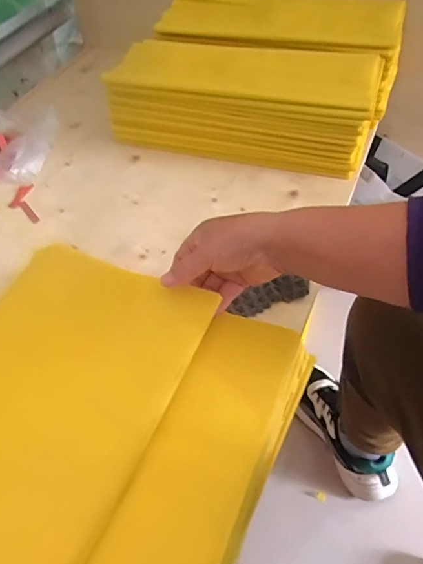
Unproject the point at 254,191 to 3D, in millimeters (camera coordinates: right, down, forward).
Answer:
(61, -128, 667)

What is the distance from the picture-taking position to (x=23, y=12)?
2.930 ft

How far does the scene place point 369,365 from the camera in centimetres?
49.0

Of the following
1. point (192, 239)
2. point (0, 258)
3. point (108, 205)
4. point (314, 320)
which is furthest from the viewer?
point (314, 320)

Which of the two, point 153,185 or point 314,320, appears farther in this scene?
point 314,320

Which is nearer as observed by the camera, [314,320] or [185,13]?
[185,13]

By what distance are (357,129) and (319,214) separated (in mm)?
282

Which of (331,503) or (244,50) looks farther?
(331,503)

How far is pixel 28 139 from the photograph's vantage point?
690 mm

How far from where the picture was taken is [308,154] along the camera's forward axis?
66.0 cm

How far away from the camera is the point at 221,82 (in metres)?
0.653

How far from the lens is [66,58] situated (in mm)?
1100

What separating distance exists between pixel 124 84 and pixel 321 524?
0.755m

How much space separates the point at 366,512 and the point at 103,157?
0.718 m

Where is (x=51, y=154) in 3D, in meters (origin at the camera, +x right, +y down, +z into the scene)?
(-0.258, -0.205, 0.761)

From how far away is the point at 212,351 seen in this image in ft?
1.341

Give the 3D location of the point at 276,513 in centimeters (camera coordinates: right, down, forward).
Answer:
(10.8, 38.5, 77.0)

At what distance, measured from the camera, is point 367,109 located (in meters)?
0.592

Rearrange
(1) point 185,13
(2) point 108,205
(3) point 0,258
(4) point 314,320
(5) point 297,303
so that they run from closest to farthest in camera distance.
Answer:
1. (5) point 297,303
2. (3) point 0,258
3. (2) point 108,205
4. (1) point 185,13
5. (4) point 314,320

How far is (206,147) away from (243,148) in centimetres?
5.9

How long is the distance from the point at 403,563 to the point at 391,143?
72.5 cm

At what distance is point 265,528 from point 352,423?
267 millimetres

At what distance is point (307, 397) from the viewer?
0.833 meters
